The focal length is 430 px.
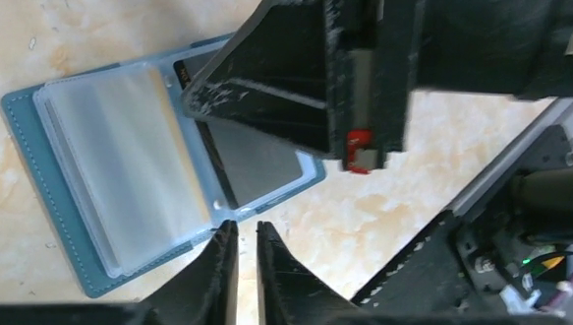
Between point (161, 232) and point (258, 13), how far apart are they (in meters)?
0.125

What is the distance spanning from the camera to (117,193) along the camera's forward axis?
0.204 meters

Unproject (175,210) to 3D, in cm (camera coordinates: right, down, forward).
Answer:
(-6.0, 2.6, 22.3)

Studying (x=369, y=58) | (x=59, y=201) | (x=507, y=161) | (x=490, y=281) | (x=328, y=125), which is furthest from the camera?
(x=507, y=161)

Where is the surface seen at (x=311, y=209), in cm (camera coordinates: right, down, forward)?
(1.5, 3.0, 27.5)

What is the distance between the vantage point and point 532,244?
0.380 m

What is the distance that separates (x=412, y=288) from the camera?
12.43 inches

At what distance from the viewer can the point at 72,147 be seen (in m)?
0.190

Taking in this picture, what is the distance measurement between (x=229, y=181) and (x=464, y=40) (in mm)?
141

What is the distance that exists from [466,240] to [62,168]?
0.294 metres

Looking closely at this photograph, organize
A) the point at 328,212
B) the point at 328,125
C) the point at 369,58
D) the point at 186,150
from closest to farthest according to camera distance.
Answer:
the point at 369,58, the point at 328,125, the point at 186,150, the point at 328,212

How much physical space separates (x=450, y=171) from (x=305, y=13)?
0.248 m

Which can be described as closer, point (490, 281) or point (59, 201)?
point (59, 201)

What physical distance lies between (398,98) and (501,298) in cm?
30.3

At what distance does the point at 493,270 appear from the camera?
0.354 metres

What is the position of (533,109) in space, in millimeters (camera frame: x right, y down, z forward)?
(235, -50, 431)

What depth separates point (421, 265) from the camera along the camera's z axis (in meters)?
0.323

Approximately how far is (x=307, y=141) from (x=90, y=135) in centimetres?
10.3

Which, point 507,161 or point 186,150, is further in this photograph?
point 507,161

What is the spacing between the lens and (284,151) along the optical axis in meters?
0.257

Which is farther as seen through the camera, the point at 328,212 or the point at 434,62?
the point at 328,212

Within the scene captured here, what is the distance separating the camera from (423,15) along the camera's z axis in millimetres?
126

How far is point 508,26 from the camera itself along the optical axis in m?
0.123
